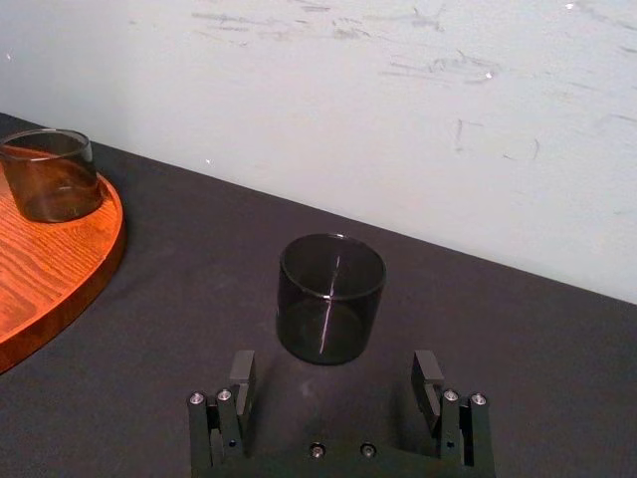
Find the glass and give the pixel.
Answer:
(330, 298)

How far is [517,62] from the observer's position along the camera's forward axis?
301 millimetres

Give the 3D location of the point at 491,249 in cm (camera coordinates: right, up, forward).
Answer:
(16.9, -0.4, 38.7)

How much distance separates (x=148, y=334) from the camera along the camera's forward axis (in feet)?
0.85

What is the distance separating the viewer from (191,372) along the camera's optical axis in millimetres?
239

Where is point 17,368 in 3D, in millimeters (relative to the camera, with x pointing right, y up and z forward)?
(-176, -72, 226)

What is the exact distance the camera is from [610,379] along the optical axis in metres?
0.27

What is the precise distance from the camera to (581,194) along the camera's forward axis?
332 millimetres

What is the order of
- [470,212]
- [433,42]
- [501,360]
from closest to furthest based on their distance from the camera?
1. [501,360]
2. [433,42]
3. [470,212]

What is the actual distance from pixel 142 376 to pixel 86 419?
0.04 metres

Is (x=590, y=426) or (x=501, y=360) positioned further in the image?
(x=501, y=360)

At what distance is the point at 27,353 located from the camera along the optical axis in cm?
23.0

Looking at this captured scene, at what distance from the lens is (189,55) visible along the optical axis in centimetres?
39.9

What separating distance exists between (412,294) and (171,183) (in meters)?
0.29

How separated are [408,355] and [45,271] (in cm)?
27.3

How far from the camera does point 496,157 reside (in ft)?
1.12

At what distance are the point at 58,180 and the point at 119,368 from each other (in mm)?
179

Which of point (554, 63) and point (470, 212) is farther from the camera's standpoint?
point (470, 212)
